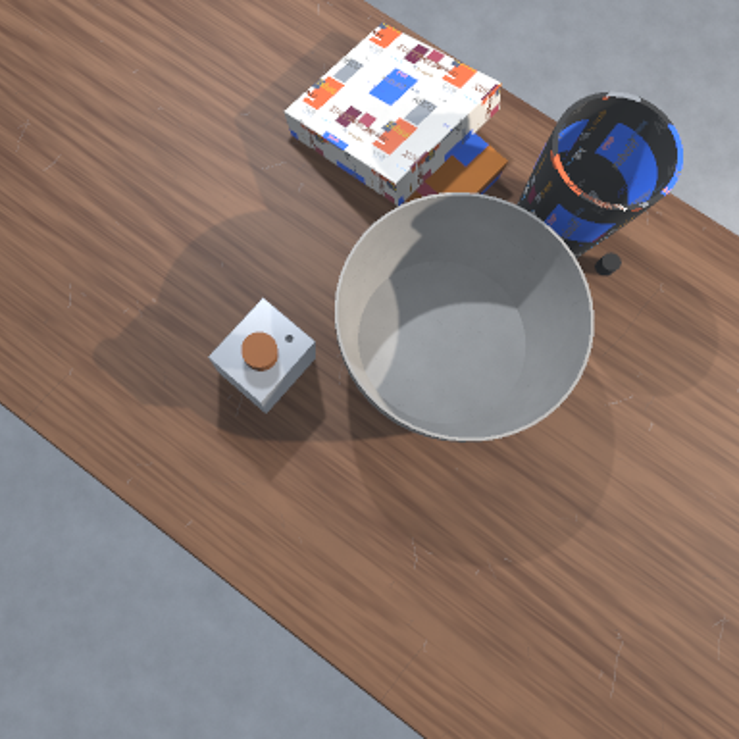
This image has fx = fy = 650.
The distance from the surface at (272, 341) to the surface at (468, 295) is 19 cm.
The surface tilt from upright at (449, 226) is 14°.
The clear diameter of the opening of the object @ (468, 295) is 18 cm.
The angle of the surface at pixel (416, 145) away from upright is 74°.
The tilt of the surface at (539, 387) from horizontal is 73°.
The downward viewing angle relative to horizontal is 77°.
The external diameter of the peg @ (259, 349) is 3 cm.
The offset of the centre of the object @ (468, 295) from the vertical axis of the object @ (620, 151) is 15 cm.
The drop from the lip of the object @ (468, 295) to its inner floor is 8 cm.
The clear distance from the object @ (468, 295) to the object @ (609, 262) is 7 cm.
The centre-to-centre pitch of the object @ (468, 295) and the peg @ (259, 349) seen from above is 15 cm.
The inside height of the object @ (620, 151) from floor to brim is 12 cm.
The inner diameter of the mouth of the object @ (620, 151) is 8 cm.
